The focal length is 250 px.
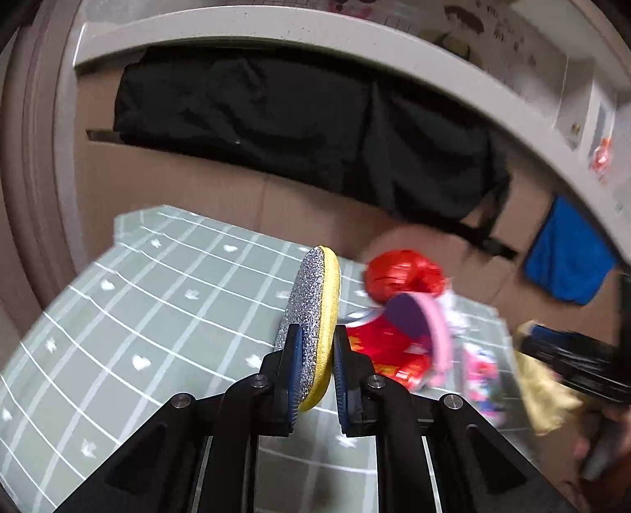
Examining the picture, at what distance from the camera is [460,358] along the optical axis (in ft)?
0.882

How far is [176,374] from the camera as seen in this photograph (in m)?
0.171

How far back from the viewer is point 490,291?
15.01 inches

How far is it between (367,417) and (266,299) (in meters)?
0.224

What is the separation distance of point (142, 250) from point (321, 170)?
10.08 inches

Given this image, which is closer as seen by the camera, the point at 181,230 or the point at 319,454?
the point at 319,454

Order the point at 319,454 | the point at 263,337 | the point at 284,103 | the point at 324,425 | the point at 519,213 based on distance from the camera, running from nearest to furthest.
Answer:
1. the point at 319,454
2. the point at 324,425
3. the point at 263,337
4. the point at 284,103
5. the point at 519,213

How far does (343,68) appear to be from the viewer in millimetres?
248

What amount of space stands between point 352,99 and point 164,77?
0.286 meters

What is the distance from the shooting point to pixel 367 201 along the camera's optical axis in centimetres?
33.1

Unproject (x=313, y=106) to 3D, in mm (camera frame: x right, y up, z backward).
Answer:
(-3, 182, -270)

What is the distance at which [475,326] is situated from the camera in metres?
0.329

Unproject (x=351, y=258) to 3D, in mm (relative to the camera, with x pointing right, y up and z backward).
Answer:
(55, -2, -389)

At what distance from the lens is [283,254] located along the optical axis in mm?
352

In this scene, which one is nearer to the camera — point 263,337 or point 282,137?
point 263,337

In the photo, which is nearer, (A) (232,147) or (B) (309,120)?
(B) (309,120)

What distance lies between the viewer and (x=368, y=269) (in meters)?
0.341

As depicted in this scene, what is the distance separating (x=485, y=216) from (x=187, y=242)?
0.430 m

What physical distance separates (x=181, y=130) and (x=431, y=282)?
405 mm

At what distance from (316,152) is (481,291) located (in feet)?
1.196

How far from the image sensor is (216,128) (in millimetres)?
293

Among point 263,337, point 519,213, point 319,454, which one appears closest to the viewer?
point 319,454

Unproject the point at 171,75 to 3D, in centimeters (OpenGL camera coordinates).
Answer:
(-21.3, 27.3, -26.1)
